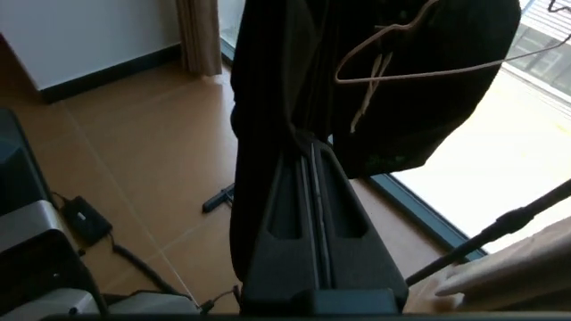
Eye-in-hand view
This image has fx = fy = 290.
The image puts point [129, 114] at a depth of 1.62 m.
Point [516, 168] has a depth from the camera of 1.03 m.
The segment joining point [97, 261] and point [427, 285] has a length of 1.38 m.
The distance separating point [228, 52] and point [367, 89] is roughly 1.55 m.
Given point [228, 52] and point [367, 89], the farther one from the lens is point [228, 52].
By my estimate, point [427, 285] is 1.25 m from the camera.
